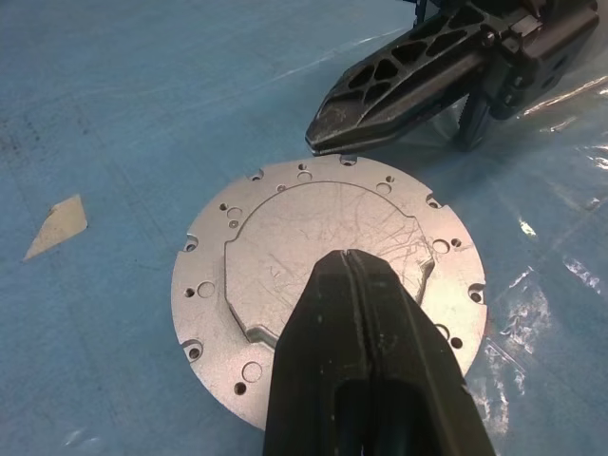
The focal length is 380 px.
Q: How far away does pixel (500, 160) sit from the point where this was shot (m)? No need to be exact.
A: 0.19 m
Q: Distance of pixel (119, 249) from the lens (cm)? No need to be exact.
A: 16 cm
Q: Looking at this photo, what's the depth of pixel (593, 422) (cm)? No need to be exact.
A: 13 cm
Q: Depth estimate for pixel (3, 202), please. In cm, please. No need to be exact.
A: 18 cm
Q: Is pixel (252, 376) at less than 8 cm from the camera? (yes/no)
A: No
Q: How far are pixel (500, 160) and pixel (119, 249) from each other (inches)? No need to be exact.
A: 7 in
